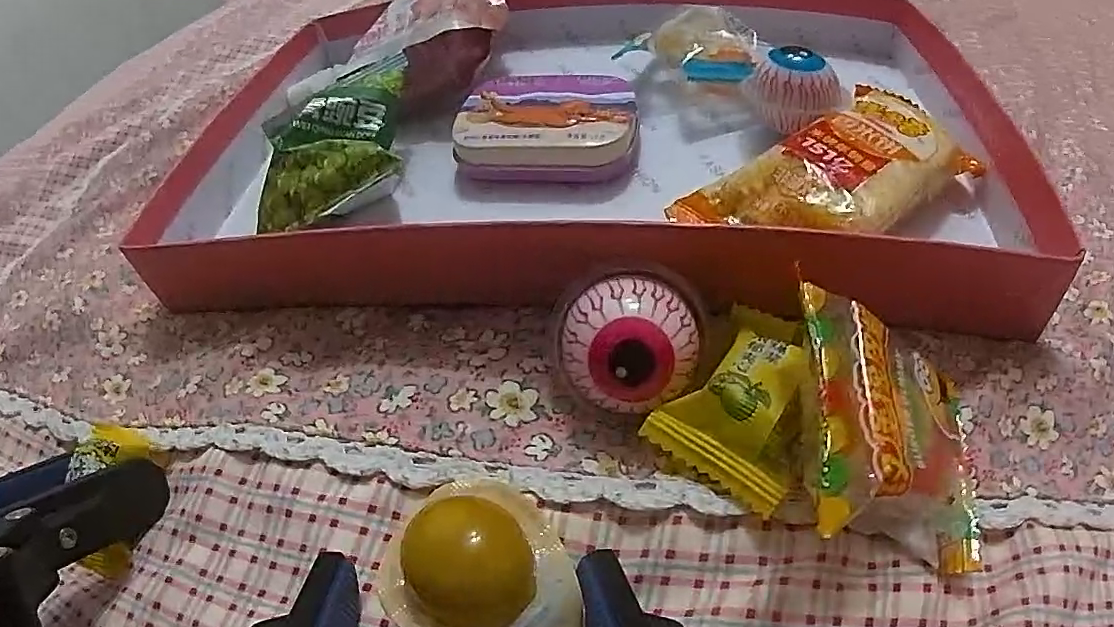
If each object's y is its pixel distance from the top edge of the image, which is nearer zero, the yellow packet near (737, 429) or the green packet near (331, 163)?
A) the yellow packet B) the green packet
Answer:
B) the green packet
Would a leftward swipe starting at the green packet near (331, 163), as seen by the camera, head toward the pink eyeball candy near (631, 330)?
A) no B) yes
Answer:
A) no
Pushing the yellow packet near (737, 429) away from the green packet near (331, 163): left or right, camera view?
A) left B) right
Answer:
B) right
